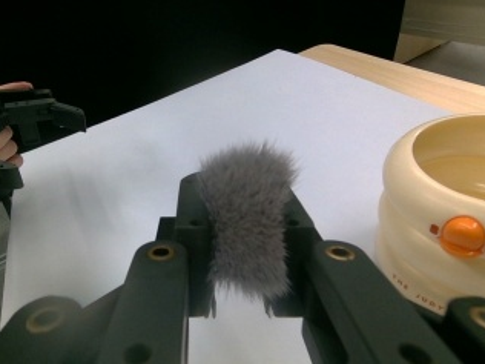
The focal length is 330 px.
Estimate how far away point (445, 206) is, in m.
0.162
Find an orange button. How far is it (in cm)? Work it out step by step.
Position in the image: (464, 235)
Opposite edges: (462, 215), (462, 257)
Apparent span = 257 - 215 = 42 px
Real span ≈ 2.1 cm
Depth = focal length · real span / apparent span = 330 · 2.1 / 42 = 16.5 cm
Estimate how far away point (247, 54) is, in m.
0.930
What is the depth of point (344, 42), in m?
1.079
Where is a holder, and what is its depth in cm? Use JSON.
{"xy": [459, 203], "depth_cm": 15.8}
